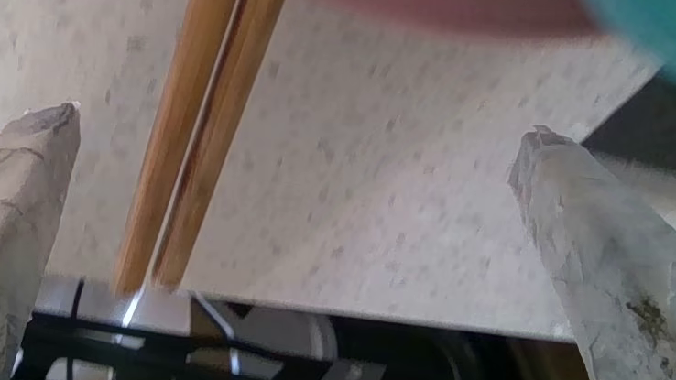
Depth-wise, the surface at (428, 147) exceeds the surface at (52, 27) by 5.9 centimetres.
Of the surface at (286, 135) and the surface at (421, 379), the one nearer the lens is the surface at (286, 135).
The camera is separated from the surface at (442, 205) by 21.5 centimetres.
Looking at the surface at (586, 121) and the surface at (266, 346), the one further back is the surface at (266, 346).
